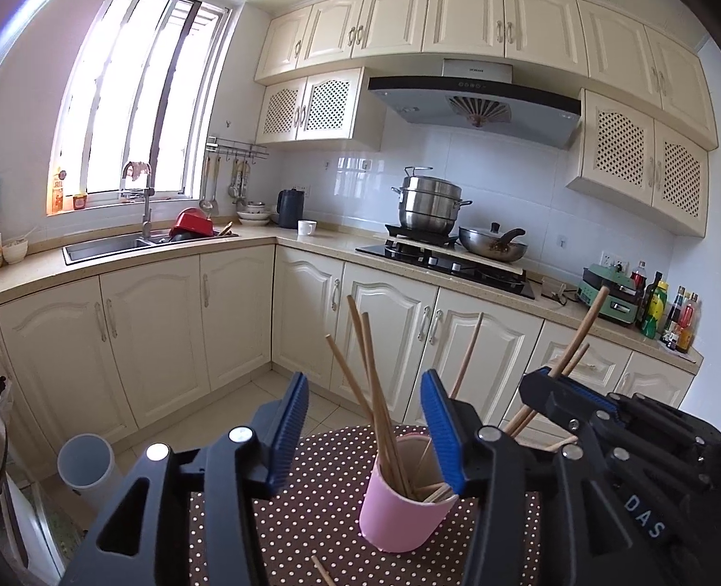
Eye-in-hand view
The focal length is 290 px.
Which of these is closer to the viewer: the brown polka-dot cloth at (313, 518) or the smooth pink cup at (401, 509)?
the smooth pink cup
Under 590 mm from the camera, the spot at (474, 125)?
no
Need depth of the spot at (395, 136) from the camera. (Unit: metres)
~1.568 m
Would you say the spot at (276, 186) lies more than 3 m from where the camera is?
no
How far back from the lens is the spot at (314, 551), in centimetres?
~19.5 cm
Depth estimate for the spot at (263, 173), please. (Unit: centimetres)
~182.3 cm
